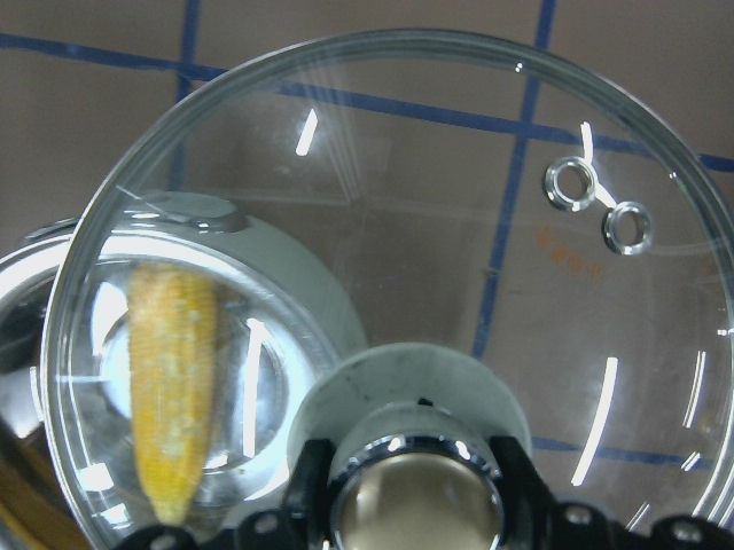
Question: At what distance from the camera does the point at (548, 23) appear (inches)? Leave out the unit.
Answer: 14.7

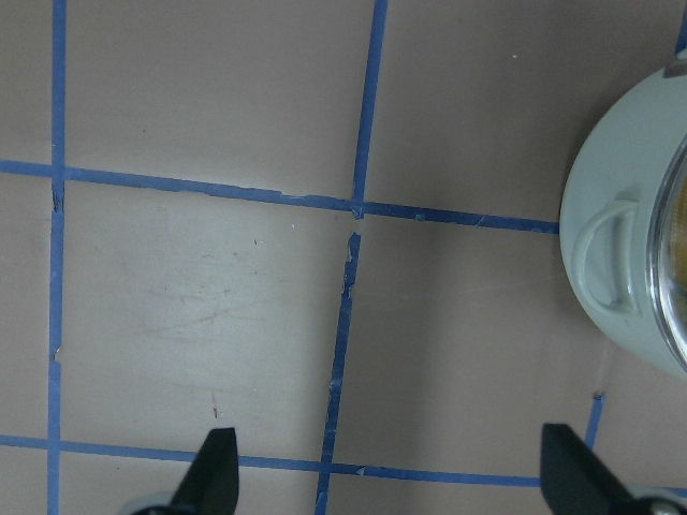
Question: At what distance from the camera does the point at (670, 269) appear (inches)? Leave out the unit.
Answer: 11.4

